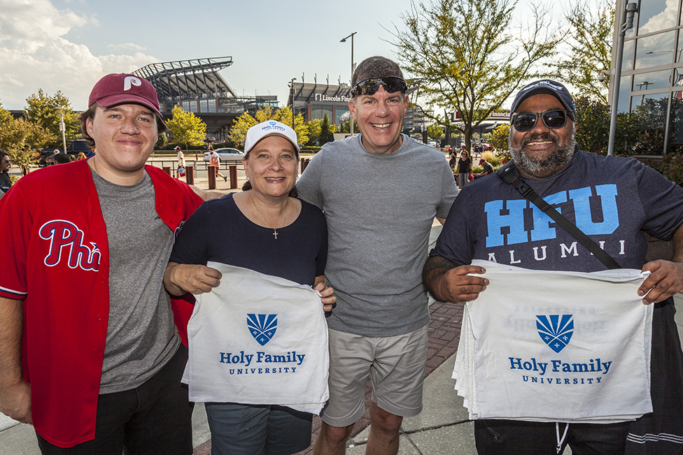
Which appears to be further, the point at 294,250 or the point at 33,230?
the point at 294,250

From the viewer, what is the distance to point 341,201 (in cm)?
266

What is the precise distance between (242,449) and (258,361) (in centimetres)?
46

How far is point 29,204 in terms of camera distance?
6.13ft

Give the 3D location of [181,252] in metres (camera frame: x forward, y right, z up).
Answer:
(2.21, -0.82, -0.13)

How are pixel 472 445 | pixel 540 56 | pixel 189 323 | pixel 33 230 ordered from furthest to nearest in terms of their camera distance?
pixel 540 56, pixel 472 445, pixel 189 323, pixel 33 230

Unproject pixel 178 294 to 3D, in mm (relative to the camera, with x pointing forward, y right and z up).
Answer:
(2208, -840, -345)

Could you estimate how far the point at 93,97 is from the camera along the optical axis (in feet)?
7.12

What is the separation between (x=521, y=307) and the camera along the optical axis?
2071 millimetres

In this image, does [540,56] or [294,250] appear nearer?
[294,250]

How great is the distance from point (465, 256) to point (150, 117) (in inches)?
72.2

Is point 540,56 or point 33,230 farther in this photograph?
point 540,56

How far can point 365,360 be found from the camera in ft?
8.88

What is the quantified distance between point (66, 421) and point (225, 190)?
18319 millimetres

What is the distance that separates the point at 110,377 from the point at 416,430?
2.33 meters

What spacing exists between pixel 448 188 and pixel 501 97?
671 inches

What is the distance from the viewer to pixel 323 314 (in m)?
2.32

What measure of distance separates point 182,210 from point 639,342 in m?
2.37

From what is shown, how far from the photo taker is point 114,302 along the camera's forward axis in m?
2.07

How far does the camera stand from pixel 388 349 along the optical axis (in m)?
2.68

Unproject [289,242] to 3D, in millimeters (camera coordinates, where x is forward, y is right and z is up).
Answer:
(2348, -285, -84)

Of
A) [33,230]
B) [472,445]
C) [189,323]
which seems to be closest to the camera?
[33,230]

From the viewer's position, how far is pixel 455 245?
2.32m
